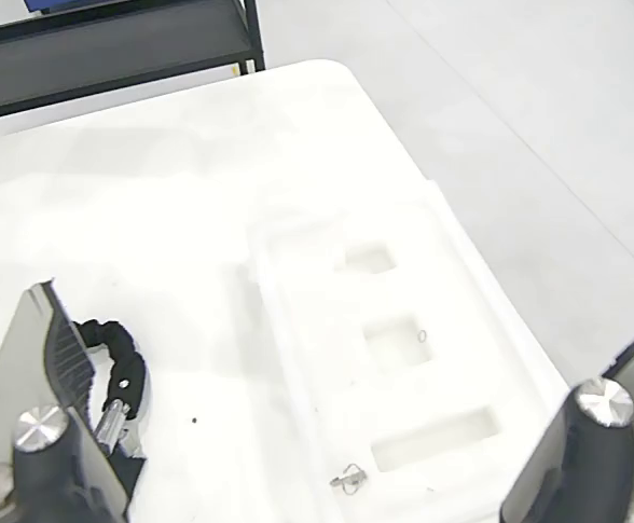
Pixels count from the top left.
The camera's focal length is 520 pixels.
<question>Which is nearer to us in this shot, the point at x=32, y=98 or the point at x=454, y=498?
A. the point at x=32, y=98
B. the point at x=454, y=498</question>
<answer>B.</answer>
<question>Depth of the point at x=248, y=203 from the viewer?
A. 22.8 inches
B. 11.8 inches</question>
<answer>A.</answer>
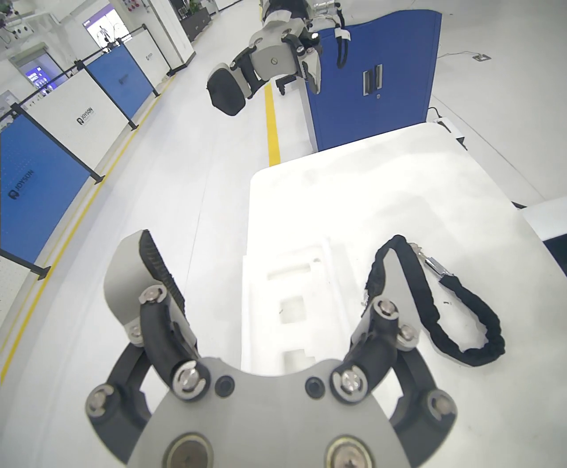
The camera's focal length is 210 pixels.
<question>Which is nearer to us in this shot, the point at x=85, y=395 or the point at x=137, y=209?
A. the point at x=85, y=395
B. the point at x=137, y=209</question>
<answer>A.</answer>
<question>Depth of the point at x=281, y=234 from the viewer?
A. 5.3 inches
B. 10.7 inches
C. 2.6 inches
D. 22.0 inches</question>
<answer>D.</answer>
